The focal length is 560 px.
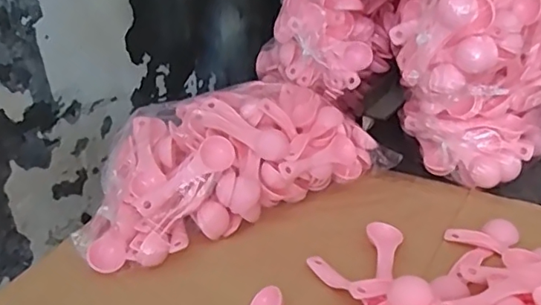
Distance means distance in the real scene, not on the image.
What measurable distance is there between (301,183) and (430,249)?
6.06 inches

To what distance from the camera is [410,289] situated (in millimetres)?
430

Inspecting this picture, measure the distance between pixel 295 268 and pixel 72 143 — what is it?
2.552 feet

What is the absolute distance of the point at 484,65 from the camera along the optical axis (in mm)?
560

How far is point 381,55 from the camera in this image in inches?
29.12

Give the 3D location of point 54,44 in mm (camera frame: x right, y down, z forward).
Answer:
(-422, -211, 1094)

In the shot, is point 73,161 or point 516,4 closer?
point 516,4

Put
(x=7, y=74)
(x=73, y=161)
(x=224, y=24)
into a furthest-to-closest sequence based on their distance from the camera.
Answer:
(x=224, y=24) > (x=73, y=161) > (x=7, y=74)

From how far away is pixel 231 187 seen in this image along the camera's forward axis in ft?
1.841

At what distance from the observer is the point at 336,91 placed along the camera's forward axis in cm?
72.2

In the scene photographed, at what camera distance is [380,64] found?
74.0cm

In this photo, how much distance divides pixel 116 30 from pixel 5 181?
1.278ft

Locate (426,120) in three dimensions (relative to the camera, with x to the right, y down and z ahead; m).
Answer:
(0.179, -0.036, 0.645)

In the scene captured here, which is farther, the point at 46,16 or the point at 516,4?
the point at 46,16

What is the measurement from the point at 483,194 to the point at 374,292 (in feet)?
0.794

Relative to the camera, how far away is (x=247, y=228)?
0.588 meters

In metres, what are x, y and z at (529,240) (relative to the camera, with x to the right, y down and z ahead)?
(0.258, 0.088, 0.558)

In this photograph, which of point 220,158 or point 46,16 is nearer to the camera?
point 220,158

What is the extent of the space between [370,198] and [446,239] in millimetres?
103

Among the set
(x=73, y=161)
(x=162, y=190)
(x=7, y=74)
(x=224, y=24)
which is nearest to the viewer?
(x=162, y=190)

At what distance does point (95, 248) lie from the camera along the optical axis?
1.792ft

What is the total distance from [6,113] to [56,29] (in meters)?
0.192

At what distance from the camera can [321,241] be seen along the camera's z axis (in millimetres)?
570
